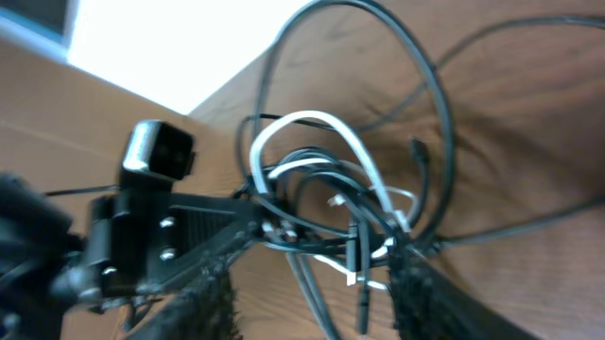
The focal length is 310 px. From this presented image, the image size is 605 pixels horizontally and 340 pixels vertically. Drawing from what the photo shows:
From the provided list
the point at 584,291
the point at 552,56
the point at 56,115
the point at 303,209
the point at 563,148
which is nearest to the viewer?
the point at 584,291

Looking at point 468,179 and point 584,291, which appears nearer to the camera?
point 584,291

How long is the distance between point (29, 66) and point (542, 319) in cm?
110.7

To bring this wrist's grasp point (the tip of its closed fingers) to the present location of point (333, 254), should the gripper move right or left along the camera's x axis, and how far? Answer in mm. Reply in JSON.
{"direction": "right", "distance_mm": 20}

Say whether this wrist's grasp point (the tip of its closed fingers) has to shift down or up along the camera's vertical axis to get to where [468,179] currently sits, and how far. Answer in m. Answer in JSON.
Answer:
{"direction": "up", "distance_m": 0.025}

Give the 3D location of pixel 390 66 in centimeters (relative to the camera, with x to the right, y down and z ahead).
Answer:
(10.9, -12.3, 36.7)

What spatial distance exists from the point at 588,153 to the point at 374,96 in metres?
0.212

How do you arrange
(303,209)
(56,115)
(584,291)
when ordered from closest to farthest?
1. (584,291)
2. (303,209)
3. (56,115)

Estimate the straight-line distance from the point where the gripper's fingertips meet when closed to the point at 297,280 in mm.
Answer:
289

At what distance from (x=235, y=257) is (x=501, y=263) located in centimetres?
18.6

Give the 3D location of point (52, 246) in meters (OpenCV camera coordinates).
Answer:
(-0.184, 0.058, 0.226)

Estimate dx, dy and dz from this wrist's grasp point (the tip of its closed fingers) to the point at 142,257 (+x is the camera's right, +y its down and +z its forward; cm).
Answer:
(-10.2, 2.3, 10.3)

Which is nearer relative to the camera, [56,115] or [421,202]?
[421,202]

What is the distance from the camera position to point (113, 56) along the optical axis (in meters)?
0.818

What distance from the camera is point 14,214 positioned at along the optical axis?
0.210 metres

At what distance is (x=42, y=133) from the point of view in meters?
0.789

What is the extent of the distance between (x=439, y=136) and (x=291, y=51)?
388 mm

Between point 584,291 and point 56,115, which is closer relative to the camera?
point 584,291

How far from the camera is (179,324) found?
6.1 cm

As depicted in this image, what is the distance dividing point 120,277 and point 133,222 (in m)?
0.034

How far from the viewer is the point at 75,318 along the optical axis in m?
0.773

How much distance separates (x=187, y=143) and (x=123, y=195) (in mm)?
69

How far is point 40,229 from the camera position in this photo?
0.725ft

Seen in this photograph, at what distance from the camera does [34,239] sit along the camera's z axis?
0.216 meters

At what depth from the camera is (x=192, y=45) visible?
73.4cm

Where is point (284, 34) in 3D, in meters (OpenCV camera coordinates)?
(-0.033, -0.282, 0.643)

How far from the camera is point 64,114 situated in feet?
2.717
